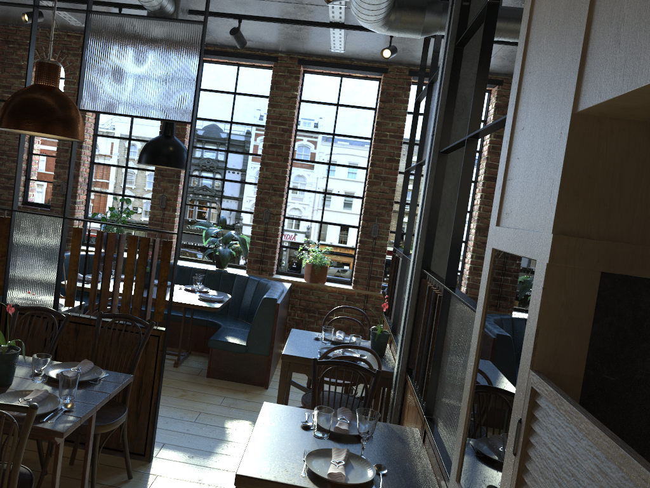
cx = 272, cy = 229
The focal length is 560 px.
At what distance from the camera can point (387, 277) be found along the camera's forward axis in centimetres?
648

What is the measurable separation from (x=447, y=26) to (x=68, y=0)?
328 centimetres

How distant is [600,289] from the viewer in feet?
4.27

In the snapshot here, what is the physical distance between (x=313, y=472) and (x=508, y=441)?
2.77ft

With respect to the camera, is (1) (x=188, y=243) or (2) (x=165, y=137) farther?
(1) (x=188, y=243)

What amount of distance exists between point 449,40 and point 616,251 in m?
2.15

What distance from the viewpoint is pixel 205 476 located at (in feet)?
11.0

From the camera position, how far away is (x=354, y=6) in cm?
342

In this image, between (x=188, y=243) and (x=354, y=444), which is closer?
(x=354, y=444)

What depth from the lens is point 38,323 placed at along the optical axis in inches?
126

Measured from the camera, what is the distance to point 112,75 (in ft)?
11.1

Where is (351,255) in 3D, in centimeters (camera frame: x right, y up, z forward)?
(93, -30, 651)

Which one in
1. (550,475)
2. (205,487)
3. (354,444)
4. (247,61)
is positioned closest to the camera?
(550,475)

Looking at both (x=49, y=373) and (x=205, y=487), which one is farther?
(x=205, y=487)

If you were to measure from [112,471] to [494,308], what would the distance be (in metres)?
2.55

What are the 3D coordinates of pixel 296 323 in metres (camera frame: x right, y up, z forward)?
(0.28, -1.07, 6.34)

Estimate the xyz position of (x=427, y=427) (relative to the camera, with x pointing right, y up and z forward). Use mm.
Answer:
(679, -860, 2435)

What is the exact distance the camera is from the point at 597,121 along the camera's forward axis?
1.29 metres

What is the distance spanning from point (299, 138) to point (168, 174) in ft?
5.16

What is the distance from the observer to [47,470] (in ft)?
10.5

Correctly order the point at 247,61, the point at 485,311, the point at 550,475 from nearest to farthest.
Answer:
the point at 550,475 < the point at 485,311 < the point at 247,61

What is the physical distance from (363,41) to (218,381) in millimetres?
3497

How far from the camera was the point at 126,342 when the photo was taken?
326 centimetres
